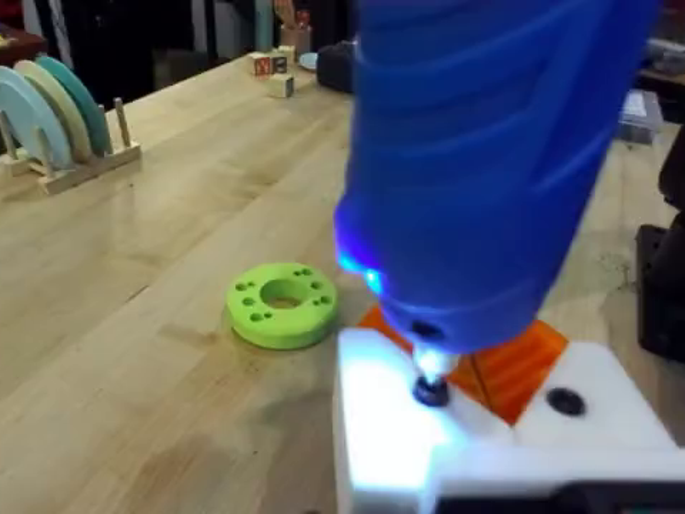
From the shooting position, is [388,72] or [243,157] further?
[243,157]

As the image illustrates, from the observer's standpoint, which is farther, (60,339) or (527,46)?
(60,339)

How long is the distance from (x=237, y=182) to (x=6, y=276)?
10.04 inches

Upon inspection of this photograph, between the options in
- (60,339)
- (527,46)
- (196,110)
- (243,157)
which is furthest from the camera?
(196,110)

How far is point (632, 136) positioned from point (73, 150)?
0.75 meters

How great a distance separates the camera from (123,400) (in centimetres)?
33.8

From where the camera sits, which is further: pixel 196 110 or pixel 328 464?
pixel 196 110

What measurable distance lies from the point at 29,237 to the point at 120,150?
16.8 cm

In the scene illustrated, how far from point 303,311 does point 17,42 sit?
138.3 cm

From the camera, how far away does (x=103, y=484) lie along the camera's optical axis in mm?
289

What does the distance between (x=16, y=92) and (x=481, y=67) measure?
561mm

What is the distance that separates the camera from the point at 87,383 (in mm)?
346

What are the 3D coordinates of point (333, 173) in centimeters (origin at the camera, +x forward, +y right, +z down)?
(63.3, -1.2, -10.2)

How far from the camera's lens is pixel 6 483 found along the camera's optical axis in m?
0.28

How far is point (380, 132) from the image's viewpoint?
10.6cm

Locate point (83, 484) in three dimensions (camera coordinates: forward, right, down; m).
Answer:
(0.288, -0.148, 0.130)

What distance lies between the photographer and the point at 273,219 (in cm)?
53.6

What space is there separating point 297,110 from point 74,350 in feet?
1.75

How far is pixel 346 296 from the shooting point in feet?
1.46

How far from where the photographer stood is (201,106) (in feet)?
2.56

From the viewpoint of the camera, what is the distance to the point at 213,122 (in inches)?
28.98

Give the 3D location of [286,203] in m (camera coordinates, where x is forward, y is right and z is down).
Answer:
(0.563, -0.062, -0.058)

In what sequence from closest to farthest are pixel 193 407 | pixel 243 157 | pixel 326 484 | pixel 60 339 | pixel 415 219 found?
pixel 415 219 → pixel 326 484 → pixel 193 407 → pixel 60 339 → pixel 243 157
